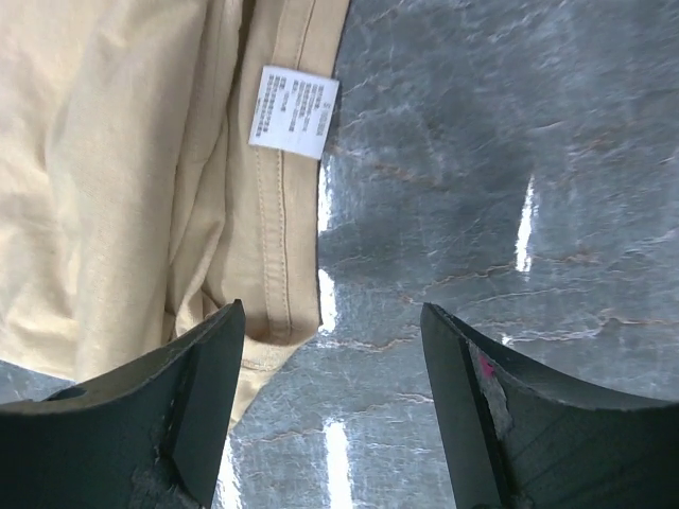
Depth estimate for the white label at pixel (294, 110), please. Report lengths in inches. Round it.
6
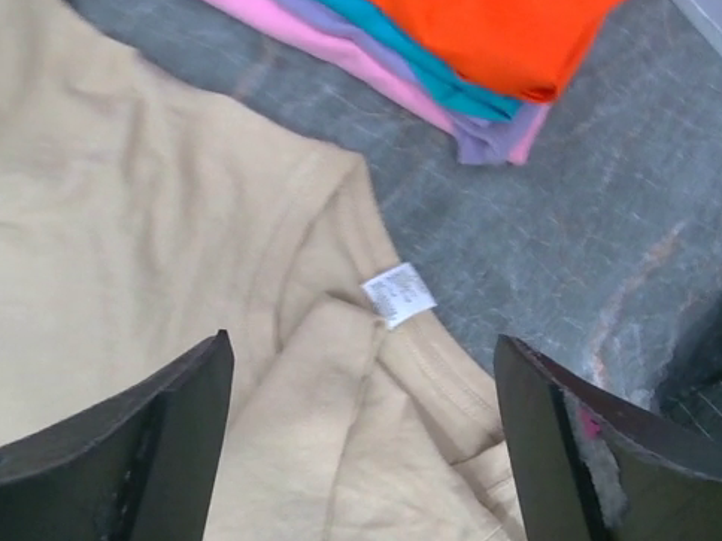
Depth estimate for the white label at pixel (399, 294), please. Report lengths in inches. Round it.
13
